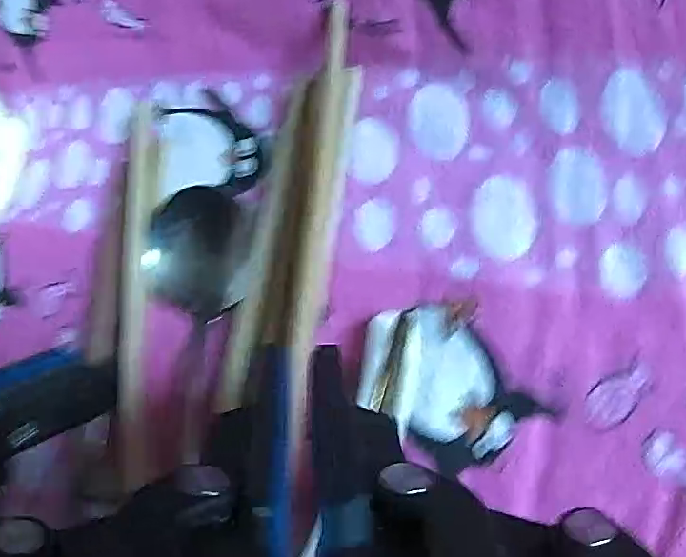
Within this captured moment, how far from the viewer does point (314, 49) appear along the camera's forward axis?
0.188 m

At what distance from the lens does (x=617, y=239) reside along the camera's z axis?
0.150 m

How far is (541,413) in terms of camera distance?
5.66 inches

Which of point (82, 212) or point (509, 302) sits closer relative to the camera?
point (509, 302)

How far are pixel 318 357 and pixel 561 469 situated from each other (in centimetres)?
7.0

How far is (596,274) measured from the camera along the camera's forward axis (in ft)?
0.491

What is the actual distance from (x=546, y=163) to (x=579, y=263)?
0.101 ft

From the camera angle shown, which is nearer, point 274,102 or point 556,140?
point 556,140

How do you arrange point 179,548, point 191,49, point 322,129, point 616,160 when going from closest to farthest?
point 179,548, point 616,160, point 322,129, point 191,49

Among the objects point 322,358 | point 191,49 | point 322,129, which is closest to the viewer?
point 322,358

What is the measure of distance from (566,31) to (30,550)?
0.177 meters

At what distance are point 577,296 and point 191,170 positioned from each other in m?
0.135

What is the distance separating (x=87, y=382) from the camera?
0.524 ft

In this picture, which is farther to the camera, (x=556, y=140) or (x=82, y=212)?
(x=82, y=212)

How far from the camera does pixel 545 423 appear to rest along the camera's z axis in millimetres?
143

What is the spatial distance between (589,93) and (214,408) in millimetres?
143

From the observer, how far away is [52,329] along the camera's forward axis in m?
0.194

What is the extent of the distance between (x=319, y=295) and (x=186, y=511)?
0.318ft

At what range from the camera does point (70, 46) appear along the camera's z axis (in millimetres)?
223

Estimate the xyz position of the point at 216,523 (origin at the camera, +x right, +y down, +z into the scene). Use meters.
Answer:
(-0.018, 0.037, 0.081)

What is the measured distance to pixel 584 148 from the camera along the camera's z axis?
157 millimetres

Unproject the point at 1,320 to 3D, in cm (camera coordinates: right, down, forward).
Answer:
(-13.3, 1.9, 20.4)

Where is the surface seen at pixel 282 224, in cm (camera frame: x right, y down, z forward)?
(-1.8, -1.6, 17.8)
